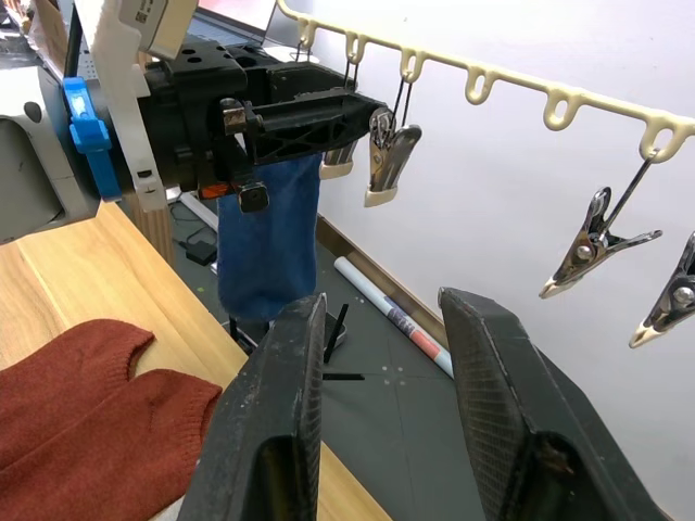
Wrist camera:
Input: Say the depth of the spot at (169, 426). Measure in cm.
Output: around 29.9 centimeters
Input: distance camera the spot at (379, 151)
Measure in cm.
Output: around 21.7 centimeters
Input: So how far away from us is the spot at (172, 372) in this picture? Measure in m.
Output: around 0.329 meters
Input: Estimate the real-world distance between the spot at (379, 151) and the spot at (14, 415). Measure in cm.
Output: around 29.7 centimeters
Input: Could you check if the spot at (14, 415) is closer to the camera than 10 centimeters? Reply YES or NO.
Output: NO
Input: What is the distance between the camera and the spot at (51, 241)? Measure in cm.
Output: around 43.2 centimeters
